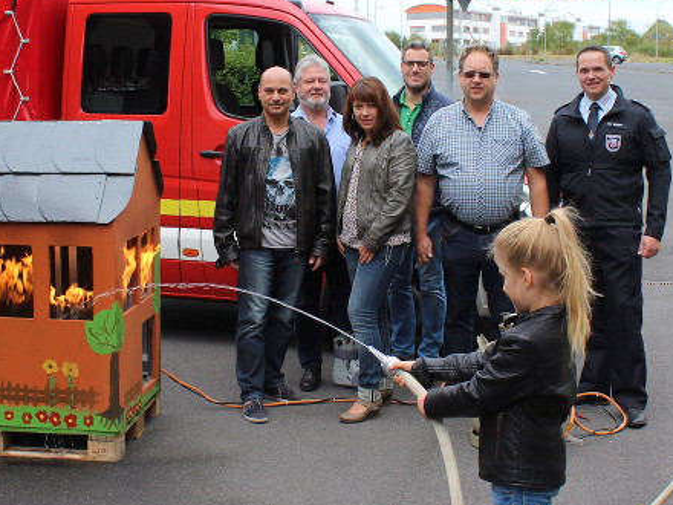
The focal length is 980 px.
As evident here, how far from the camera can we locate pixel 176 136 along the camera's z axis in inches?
253

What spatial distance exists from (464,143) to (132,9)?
2.63 m

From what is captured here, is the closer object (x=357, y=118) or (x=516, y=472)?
(x=516, y=472)

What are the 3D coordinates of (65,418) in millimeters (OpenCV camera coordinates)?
(-1279, 780, 4627)

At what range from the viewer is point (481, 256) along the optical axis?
5.22 metres

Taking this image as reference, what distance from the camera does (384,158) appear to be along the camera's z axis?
5139mm

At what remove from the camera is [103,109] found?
6530 millimetres

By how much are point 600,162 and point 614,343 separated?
0.98 m

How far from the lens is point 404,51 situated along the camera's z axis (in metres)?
5.72

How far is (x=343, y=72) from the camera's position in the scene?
6320mm

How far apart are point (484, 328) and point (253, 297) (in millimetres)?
2169

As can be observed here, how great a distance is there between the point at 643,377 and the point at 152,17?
3.82 meters

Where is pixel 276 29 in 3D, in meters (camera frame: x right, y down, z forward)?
(-0.40, -1.48, 6.41)

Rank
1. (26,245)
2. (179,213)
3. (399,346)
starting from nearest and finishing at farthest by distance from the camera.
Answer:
(26,245)
(399,346)
(179,213)

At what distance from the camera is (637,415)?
5.29 meters

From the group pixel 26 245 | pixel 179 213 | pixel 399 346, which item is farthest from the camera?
pixel 179 213

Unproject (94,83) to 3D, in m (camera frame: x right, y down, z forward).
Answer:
(-1.65, -1.15, 6.54)

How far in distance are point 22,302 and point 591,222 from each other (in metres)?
2.98

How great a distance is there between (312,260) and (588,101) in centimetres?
175

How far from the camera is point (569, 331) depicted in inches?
110

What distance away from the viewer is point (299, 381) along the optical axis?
6101 mm

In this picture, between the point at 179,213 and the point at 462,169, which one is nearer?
the point at 462,169

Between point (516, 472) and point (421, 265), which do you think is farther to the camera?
point (421, 265)
